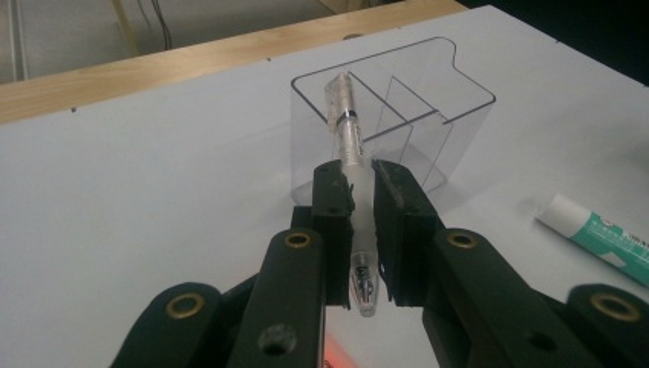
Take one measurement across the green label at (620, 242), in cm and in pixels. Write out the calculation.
True span: about 2.3 cm
Edges: (609, 261), (627, 232)
Span in pixels = sqrt((627 - 609)^2 + (261 - 232)^2) = 34 px
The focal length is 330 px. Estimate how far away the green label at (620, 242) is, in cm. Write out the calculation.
Depth = focal length * true span / span in pixels = 330 * 2.3 / 34 = 22.3 cm
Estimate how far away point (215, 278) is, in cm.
21.3
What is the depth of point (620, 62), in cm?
70.0
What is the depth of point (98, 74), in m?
0.37
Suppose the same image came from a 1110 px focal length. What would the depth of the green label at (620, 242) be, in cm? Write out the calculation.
Depth = focal length * true span / span in pixels = 1110 * 2.3 / 34 = 75.1 cm
